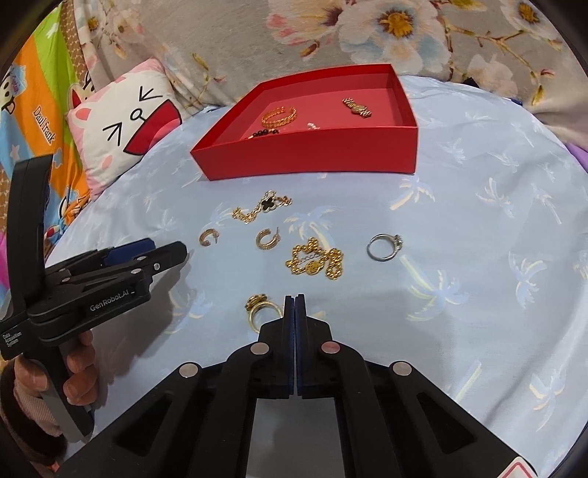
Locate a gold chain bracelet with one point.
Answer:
[315, 260]

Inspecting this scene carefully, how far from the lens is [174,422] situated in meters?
0.044

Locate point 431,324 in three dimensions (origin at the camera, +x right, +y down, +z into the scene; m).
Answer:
(0.076, 0.043, 0.105)

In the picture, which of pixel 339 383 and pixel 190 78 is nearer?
pixel 339 383

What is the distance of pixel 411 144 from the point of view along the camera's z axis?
15.8 cm

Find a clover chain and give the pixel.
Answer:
[263,208]

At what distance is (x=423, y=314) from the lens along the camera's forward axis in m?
0.110

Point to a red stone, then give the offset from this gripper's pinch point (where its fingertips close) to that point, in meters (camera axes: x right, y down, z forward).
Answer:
[262,308], offset (-0.022, 0.002, 0.010)

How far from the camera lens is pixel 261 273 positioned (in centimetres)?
15.7

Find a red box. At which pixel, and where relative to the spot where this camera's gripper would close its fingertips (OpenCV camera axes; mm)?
(312, 158), offset (15, -120, 74)

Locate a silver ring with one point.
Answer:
[384, 247]

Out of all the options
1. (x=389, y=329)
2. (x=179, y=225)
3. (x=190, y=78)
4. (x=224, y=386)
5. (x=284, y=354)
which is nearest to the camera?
(x=224, y=386)

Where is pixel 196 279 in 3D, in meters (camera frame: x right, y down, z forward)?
(-0.078, 0.026, 0.167)

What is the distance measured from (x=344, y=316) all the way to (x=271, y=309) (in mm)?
45

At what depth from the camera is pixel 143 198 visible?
1.003 ft

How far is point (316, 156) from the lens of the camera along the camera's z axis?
200 millimetres

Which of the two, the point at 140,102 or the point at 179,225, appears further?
the point at 140,102

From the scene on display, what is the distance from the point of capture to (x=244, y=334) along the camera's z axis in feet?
0.426

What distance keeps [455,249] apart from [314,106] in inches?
12.09

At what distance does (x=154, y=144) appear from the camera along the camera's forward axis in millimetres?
480

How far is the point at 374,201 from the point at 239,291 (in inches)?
4.96

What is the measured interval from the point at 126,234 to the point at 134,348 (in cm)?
18.2
